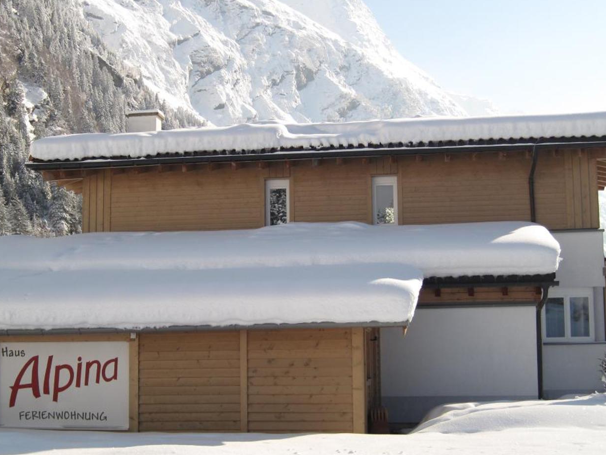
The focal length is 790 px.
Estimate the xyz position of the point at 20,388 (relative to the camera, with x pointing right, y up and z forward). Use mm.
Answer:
(-5123, -2918, 14194)

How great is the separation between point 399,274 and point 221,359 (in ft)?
11.3

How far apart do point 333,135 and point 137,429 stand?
8.33m

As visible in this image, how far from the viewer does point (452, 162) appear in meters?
18.6

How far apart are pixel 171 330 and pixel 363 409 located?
136 inches

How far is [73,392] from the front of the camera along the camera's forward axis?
553 inches

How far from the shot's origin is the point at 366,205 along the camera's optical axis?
18.7 m

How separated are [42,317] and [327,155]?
25.1ft

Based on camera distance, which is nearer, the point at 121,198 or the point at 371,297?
the point at 371,297

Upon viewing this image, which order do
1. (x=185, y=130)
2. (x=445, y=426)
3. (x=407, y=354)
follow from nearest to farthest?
(x=445, y=426) < (x=407, y=354) < (x=185, y=130)

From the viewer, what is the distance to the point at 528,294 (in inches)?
627

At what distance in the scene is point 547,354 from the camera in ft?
56.0

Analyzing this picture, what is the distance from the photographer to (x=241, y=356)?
13.6 meters

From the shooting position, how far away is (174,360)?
45.6 ft

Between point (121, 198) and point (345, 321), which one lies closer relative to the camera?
point (345, 321)

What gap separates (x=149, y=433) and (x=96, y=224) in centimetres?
780

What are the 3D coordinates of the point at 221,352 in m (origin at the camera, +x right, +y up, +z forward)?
(-1.43, -2.18, 13.78)

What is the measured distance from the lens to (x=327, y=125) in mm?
19145

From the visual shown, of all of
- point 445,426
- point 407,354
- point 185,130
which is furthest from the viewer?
point 185,130

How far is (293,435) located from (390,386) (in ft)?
13.3

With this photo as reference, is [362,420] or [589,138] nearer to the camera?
[362,420]

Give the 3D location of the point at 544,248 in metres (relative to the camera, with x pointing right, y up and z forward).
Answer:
(4.53, -0.40, 15.21)

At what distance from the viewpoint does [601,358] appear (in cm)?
1669
